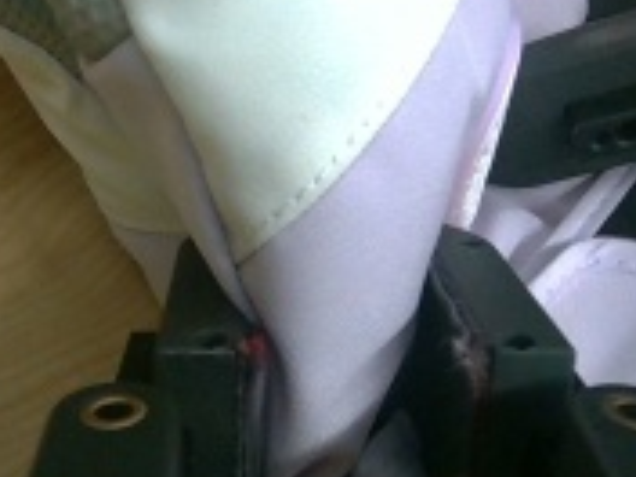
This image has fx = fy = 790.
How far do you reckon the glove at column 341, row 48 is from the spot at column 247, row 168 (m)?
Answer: 0.014 m
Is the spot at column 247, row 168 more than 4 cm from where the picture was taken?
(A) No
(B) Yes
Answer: B
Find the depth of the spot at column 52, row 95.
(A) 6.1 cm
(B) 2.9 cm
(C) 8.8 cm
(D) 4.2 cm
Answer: C
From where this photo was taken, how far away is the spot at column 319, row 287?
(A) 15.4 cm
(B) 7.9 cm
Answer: B
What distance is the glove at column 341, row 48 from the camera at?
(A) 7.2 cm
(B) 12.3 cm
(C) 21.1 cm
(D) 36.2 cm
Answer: A
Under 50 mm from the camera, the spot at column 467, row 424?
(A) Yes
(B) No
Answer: B
